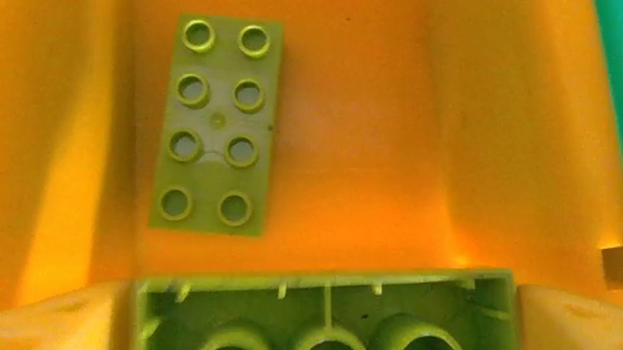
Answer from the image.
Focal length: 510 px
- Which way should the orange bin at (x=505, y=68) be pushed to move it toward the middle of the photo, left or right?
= left
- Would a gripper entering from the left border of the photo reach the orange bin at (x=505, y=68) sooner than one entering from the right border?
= no
